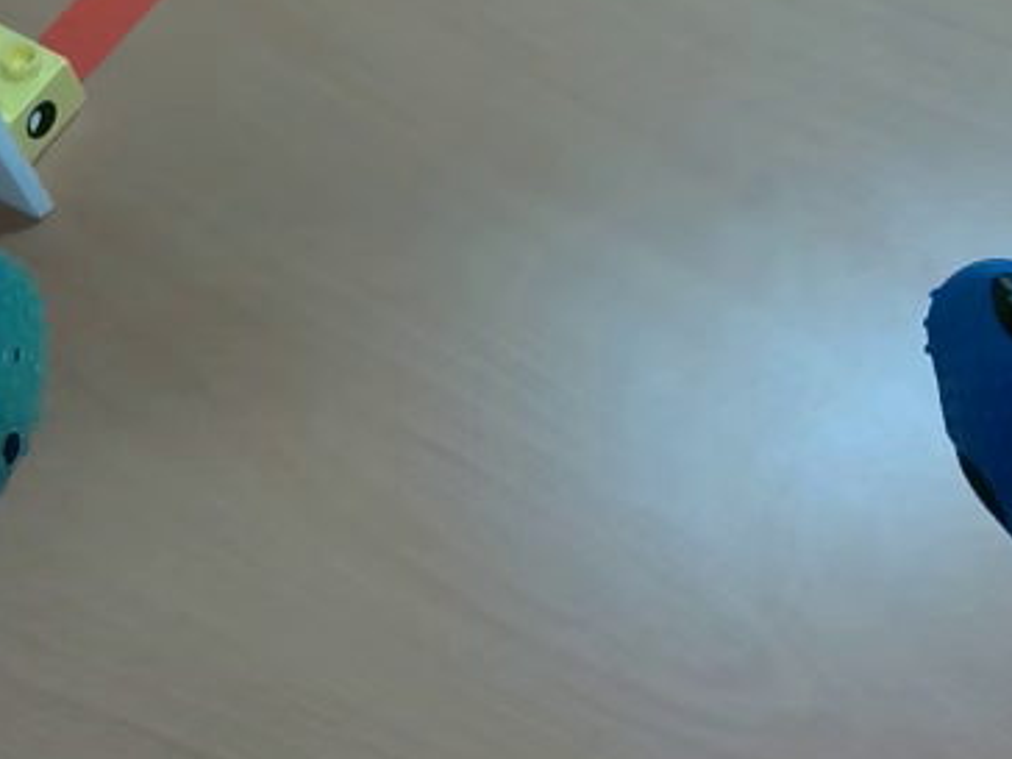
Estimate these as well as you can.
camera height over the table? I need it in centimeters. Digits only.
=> 28
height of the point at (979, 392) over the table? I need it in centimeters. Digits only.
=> 19
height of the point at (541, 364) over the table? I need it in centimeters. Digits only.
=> 0
